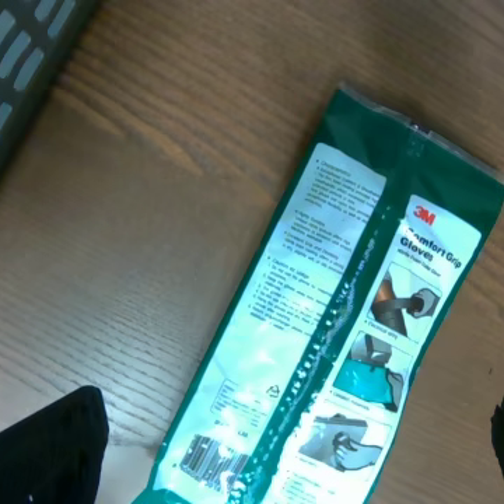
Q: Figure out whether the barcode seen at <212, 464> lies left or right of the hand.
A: left
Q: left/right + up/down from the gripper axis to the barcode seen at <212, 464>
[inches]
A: left: 2.1 in and down: 6.6 in
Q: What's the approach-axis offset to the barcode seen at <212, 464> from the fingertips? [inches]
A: about 4.9 in
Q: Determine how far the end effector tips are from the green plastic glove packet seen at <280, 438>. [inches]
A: about 8.0 in
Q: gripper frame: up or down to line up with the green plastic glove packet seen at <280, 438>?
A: down
